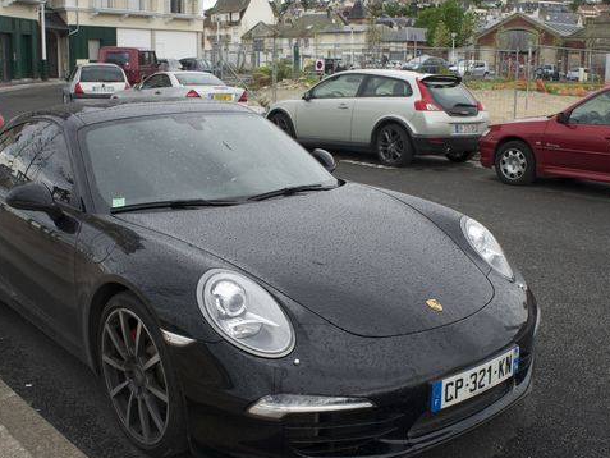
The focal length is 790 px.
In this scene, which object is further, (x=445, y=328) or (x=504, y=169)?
(x=504, y=169)

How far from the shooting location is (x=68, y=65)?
5478 cm

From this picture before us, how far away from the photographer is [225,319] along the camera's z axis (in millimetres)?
2927

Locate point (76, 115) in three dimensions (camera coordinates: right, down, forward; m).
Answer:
(-1.24, -0.61, 4.33)

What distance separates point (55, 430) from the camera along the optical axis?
3.46m

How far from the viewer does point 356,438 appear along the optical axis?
2765 millimetres

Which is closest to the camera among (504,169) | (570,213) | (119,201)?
(119,201)

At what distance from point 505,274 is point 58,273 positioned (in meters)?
2.14

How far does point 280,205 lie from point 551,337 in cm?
188

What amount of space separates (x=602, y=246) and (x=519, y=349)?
428cm

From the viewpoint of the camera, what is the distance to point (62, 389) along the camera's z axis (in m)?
3.93

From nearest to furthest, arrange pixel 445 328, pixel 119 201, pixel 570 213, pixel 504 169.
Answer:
pixel 445 328, pixel 119 201, pixel 570 213, pixel 504 169

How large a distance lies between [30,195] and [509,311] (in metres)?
2.31

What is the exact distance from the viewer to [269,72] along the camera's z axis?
44102 millimetres

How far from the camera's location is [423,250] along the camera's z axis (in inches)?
143

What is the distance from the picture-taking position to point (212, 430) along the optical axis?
288 cm

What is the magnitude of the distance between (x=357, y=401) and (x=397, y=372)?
187 mm

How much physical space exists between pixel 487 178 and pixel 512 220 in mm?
3150

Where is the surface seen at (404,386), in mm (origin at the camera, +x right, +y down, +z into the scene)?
(356, 563, 2788)

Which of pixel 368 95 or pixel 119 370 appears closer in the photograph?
pixel 119 370

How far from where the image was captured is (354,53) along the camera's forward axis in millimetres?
41441

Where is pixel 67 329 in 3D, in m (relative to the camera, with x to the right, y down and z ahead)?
(-1.14, 0.48, 3.82)

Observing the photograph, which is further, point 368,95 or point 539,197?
point 368,95
